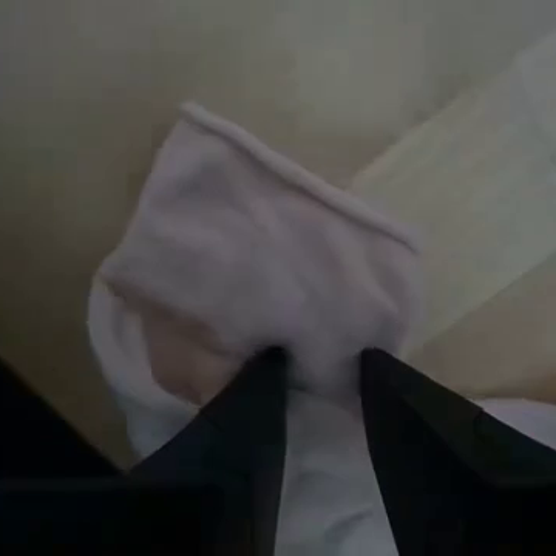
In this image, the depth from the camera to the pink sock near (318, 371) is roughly 0.108 meters.
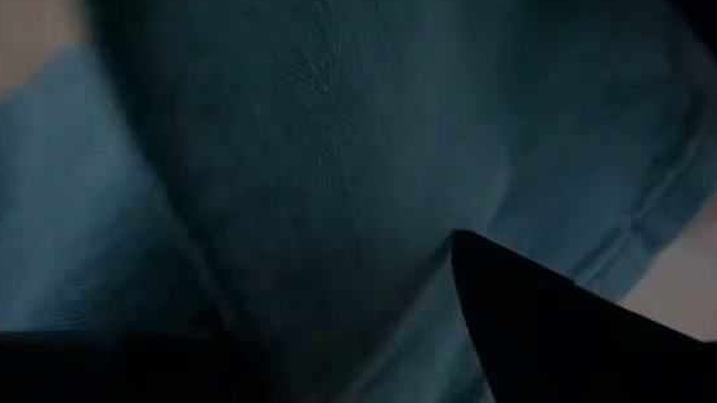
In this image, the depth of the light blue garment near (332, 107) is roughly 0.126 meters.
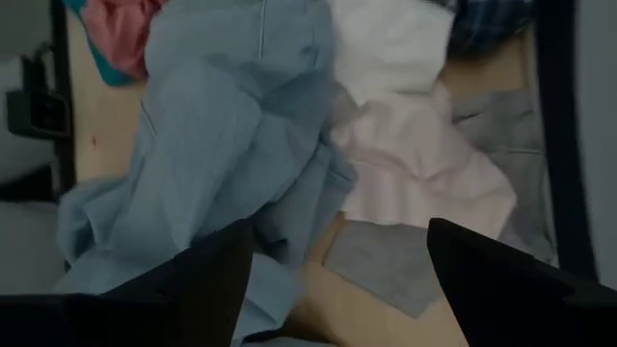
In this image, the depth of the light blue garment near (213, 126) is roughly 0.236 meters.
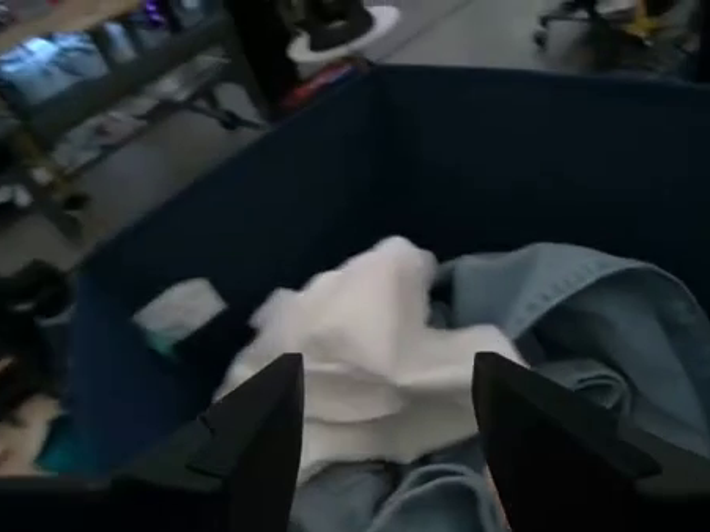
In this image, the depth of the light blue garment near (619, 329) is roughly 0.261 meters.
